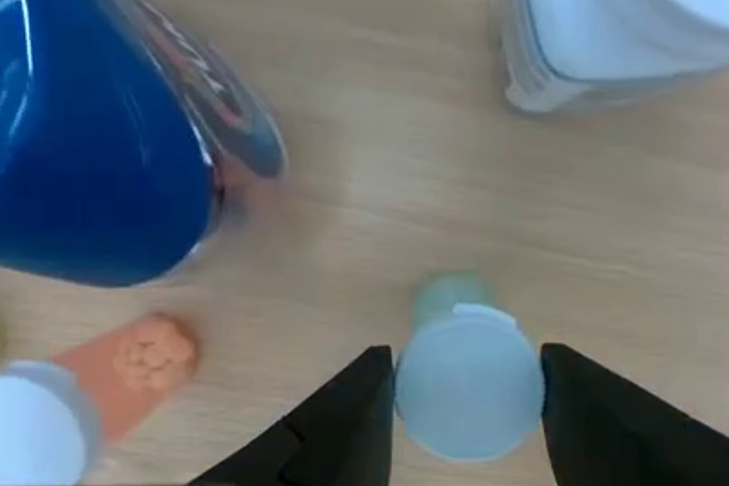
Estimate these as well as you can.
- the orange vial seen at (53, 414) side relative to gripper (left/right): Left
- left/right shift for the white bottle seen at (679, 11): 2.4 cm right
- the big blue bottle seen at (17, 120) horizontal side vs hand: Left
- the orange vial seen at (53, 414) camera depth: 10.5 cm
